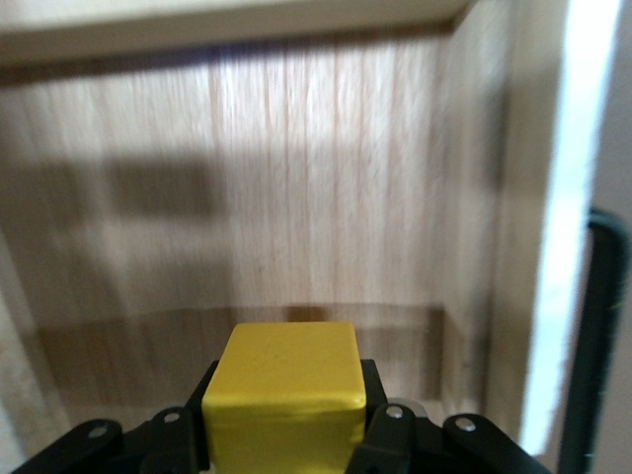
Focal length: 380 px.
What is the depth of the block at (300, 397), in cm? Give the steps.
Actual span ≈ 4.7 cm
Edges: (203, 397), (365, 397)
Span in pixels = 365 - 203 = 162 px
Depth = focal length × actual span / span in pixels = 380 × 4.7 / 162 = 11.0 cm
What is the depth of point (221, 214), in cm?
17.2
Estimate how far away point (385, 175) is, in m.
0.16
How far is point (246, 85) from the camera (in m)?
0.15
